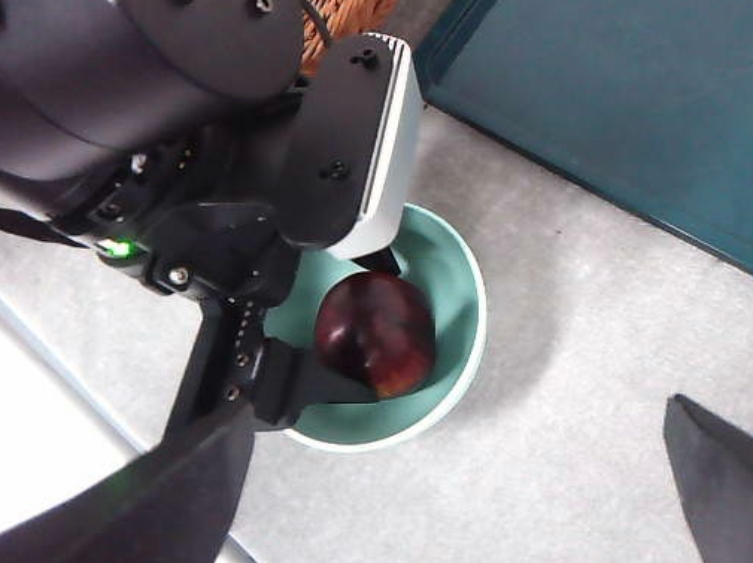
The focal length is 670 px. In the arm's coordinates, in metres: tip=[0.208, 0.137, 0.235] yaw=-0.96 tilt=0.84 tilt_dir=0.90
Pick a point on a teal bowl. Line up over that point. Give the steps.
Teal bowl: at (436, 258)
Where the gripper would land: (595, 508)
Gap right in the image ≈ -0.068 m
Gap up in the image ≈ 0.117 m
Image right, in the arm's axes = (cos(yaw), sin(yaw)) = (cos(-0.96), sin(-0.96)) = (0.574, -0.819)
Image up, in the arm's axes = (-sin(yaw), cos(yaw)) = (0.819, 0.574)
Move = gap right * image right + gap up * image up = -0.068 * (0.574, -0.819) + 0.117 * (0.819, 0.574) = (0.057, 0.123) m
Target = tip + move = (0.208, 0.137) + (0.057, 0.123) = (0.265, 0.260) m
Distance to move = sqrt(0.057^2 + 0.123^2) = 0.136 m
Lined up before moving (within 0.02 m)? 0.136 >= 0.02, so no
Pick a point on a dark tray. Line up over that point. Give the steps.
Dark tray: at (731, 94)
Where the gripper would land: (595, 508)
Gap right in the image ≈ 0.087 m
Gap up in the image ≈ 0.204 m
Image right, in the arm's axes = (cos(yaw), sin(yaw)) = (cos(-0.96), sin(-0.96)) = (0.574, -0.819)
Image up, in the arm's axes = (-sin(yaw), cos(yaw)) = (0.819, 0.574)
Move = gap right * image right + gap up * image up = 0.087 * (0.574, -0.819) + 0.204 * (0.819, 0.574) = (0.217, 0.046) m
Target = tip + move = (0.208, 0.137) + (0.217, 0.046) = (0.425, 0.183) m
Distance to move = sqrt(0.217^2 + 0.046^2) = 0.222 m
Lined up before moving (within 0.02 m)? 0.222 >= 0.02, so no
